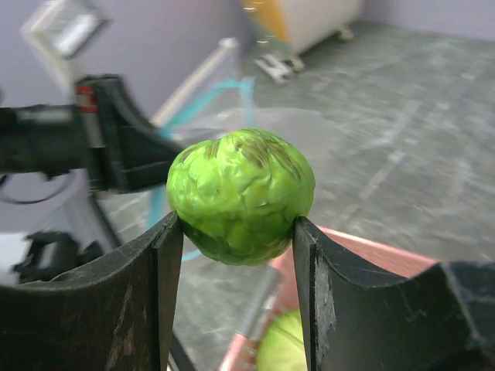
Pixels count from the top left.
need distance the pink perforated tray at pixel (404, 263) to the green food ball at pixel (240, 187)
25.7 cm

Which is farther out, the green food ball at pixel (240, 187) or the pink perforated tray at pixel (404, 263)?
The pink perforated tray

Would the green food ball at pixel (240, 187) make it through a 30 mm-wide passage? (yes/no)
No

